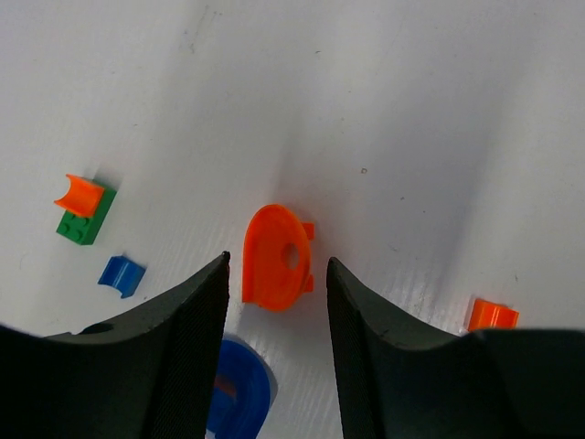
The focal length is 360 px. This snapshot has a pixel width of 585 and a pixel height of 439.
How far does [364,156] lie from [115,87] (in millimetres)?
137

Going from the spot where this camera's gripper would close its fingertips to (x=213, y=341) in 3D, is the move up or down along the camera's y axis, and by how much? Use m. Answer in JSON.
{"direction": "down", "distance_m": 0.023}

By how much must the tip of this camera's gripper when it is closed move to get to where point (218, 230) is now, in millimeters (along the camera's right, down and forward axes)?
(-31, -13, 33)

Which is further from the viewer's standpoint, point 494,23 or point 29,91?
point 29,91

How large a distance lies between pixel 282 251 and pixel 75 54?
0.158 meters

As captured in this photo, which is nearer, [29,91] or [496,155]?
[496,155]

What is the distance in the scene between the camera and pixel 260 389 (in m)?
0.170

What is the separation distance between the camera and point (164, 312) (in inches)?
3.48

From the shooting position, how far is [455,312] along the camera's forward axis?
0.169m

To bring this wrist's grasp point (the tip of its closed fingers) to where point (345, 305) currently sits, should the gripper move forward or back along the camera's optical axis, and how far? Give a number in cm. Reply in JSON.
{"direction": "back", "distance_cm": 5.2}

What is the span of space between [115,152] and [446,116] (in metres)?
0.170

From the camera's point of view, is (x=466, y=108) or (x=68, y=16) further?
(x=68, y=16)

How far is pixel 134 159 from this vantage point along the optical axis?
0.188 m

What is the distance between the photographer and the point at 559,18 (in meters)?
0.168

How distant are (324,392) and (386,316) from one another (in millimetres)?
106

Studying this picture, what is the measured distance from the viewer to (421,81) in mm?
174

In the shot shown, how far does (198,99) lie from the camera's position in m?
0.186

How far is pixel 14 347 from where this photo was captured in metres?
0.040

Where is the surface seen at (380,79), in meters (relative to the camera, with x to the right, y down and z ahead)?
(0.044, -0.070, 0.176)

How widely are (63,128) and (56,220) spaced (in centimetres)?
5.1

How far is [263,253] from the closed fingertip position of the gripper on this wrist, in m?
0.023

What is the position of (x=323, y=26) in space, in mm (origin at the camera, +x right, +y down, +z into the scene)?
(16, -99, 180)

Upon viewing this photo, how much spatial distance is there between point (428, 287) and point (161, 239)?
0.136 meters

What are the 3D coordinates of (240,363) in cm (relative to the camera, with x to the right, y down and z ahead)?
(-2.4, 6.8, 17.1)

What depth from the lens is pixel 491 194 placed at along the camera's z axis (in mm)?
169
